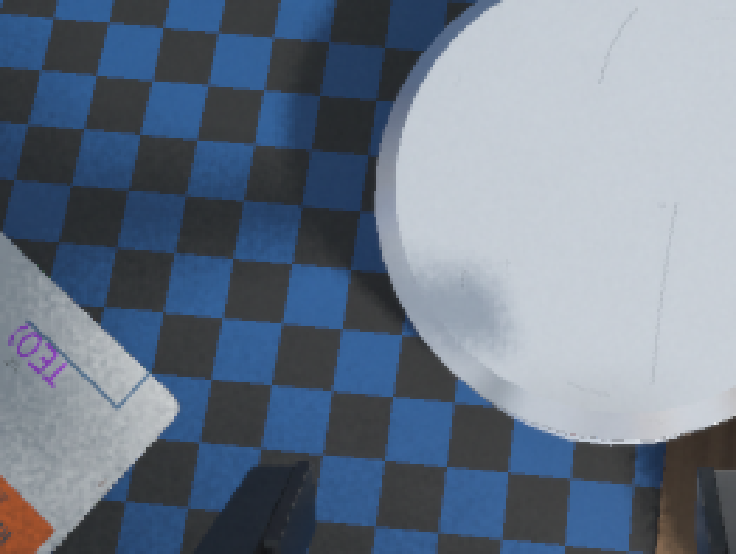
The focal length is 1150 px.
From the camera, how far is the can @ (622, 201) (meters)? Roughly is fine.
0.19
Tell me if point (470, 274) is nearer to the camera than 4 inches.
No.
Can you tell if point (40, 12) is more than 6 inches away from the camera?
Yes.
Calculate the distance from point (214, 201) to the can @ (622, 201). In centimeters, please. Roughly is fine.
9
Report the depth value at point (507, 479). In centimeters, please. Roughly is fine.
22
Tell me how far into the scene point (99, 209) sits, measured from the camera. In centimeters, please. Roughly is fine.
24
